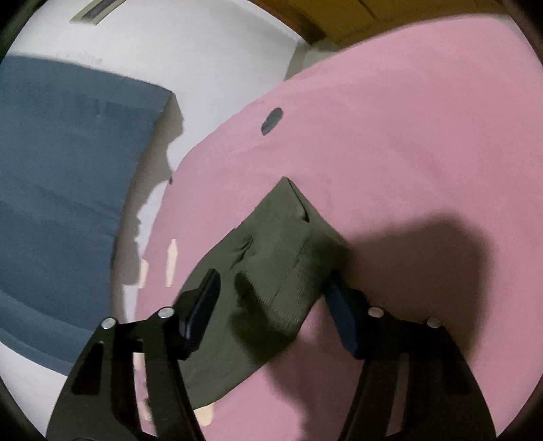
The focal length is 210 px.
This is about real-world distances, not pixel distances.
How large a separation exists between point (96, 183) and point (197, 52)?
0.91 meters

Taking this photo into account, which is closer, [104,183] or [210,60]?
[104,183]

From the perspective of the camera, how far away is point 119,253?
74.5 centimetres

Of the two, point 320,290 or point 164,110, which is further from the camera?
point 164,110

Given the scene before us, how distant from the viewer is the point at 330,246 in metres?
0.11

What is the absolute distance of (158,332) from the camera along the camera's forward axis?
0.06 meters

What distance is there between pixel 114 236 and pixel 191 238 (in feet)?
2.04

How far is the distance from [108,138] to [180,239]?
0.64m

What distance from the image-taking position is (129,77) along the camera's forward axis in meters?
0.66

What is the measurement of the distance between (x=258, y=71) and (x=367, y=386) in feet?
4.85

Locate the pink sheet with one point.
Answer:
[407,152]

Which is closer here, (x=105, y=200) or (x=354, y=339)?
(x=354, y=339)

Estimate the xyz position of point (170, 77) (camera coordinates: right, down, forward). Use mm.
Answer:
(-536, -748, 795)

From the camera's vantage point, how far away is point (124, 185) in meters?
0.68

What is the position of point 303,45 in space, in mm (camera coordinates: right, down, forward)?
(292, -1683, 1445)

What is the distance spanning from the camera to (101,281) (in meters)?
0.62

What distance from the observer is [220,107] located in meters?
0.99

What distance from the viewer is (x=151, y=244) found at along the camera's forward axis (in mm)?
647
